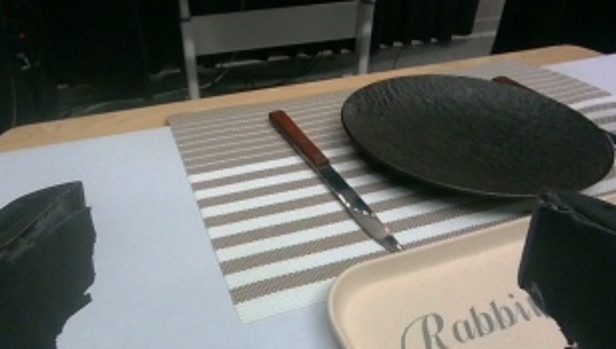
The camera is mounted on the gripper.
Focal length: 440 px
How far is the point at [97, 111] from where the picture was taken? Estimated at 176 centimeters.
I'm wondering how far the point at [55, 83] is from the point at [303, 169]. Just about 186 centimeters.
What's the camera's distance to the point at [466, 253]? Around 27 centimeters.
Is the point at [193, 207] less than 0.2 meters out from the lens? No.
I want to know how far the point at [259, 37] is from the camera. The camera is 178 centimeters from the point at [259, 37].
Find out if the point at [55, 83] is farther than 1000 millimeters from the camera Yes.
